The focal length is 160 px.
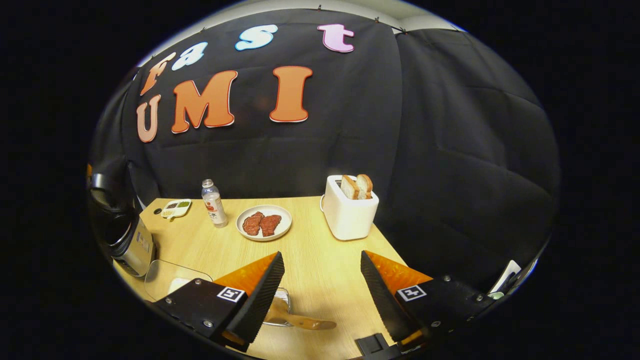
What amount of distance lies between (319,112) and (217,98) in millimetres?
494

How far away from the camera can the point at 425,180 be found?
0.643 metres

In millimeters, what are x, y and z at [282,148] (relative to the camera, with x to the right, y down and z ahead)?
(-179, -182, 714)

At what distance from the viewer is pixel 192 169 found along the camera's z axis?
0.643 m

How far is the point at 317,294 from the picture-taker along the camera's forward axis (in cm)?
30.1

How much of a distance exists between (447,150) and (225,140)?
39.12 inches

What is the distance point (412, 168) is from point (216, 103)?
101.1cm

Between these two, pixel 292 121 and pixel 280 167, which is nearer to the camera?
pixel 292 121

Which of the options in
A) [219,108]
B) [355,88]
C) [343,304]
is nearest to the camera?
[343,304]

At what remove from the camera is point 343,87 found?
24.64 inches

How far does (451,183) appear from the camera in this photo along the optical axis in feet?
1.669

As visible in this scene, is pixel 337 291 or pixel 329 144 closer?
pixel 337 291

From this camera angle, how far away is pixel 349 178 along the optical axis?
0.532m

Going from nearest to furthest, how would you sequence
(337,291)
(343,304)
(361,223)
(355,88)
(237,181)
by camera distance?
(343,304) < (337,291) < (361,223) < (355,88) < (237,181)

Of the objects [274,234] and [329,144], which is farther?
[329,144]

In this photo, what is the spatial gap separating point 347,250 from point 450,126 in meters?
0.703

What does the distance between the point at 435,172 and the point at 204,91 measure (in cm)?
114.8

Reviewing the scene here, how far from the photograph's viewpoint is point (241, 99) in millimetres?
554

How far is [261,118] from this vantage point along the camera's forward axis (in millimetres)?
624

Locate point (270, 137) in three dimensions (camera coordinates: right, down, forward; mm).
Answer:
(-229, -235, 676)

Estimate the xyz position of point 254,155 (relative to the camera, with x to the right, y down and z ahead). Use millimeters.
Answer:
(-312, -147, 698)

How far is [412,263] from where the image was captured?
669 millimetres

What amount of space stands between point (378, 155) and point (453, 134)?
1.416 ft
